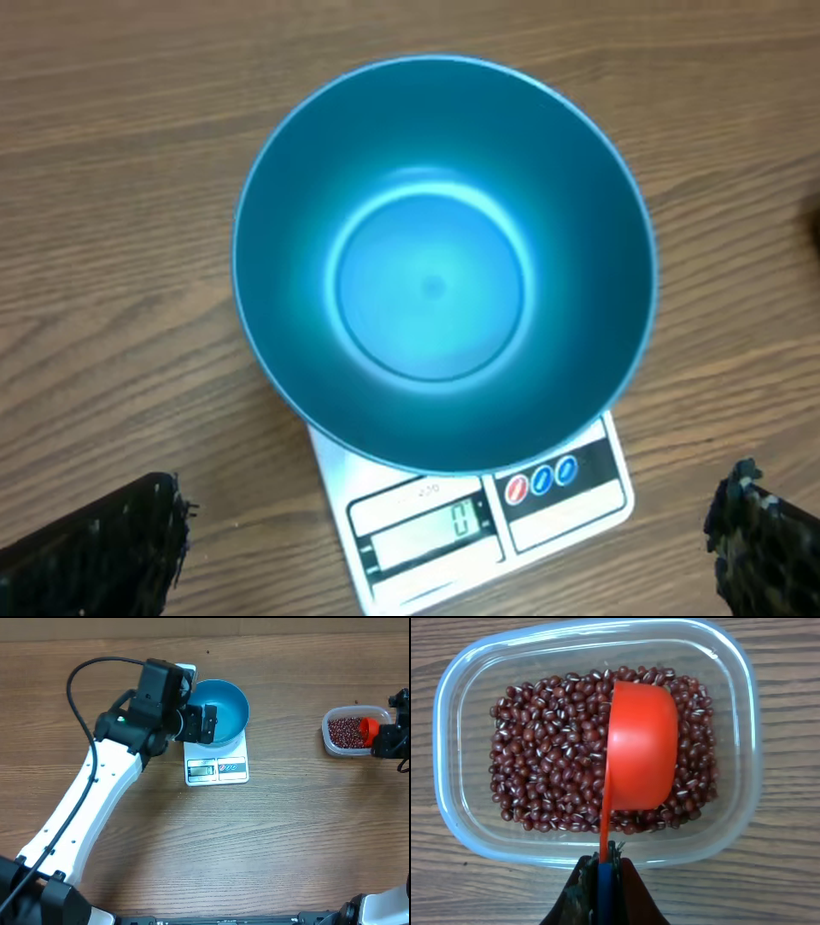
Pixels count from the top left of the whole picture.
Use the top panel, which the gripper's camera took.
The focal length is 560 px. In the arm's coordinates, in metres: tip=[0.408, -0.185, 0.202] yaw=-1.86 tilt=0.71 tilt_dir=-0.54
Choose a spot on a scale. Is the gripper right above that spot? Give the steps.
Scale: at (566, 488)
Where the gripper would land: (389, 471)
Offset right in the image ~ 0.101 m
Offset up in the image ~ -0.013 m
Image right, in the arm's axes = (cos(yaw), sin(yaw)) = (cos(-1.86), sin(-1.86)) = (-0.285, -0.958)
Image up, in the arm's axes = (-sin(yaw), cos(yaw)) = (0.958, -0.285)
Move = offset right * image right + offset up * image up = 0.101 * (-0.285, -0.958) + (-0.013) * (0.958, -0.285) = (-0.041, -0.093) m
New position = tip + move = (0.408, -0.185) + (-0.041, -0.093) = (0.367, -0.278) m
Distance to move = sqrt((-0.041)**2 + (-0.093)**2) = 0.102 m
Lined up (within 0.02 m)? 0.102 >= 0.02, so no
